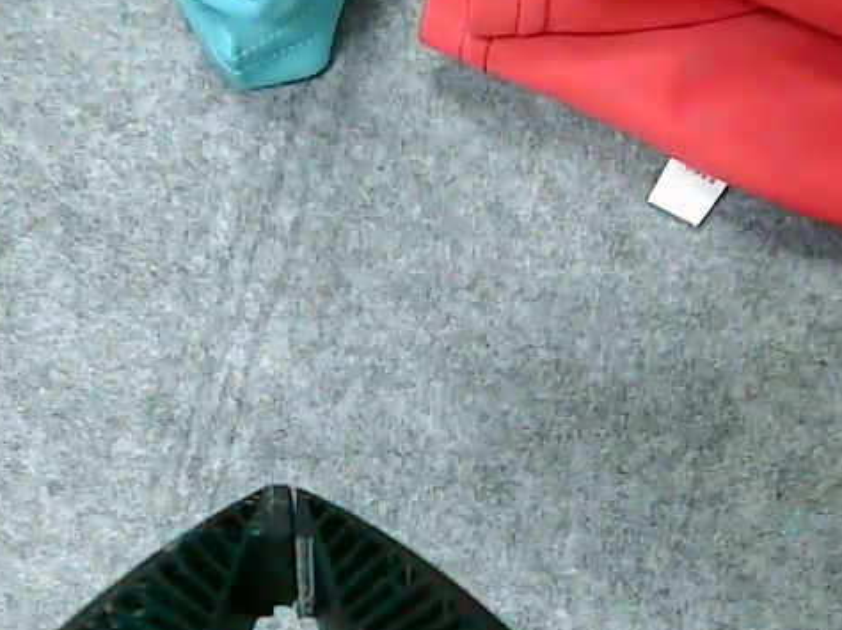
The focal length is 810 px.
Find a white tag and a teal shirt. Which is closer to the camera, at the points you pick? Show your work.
White tag: pixel (686, 190), depth: about 20.2 cm
Teal shirt: pixel (258, 16), depth: about 18.1 cm
Comparison: 18.1 < 20.2
Closer to the camera: teal shirt
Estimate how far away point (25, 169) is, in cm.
21.6
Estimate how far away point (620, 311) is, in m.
0.205
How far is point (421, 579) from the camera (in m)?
0.107
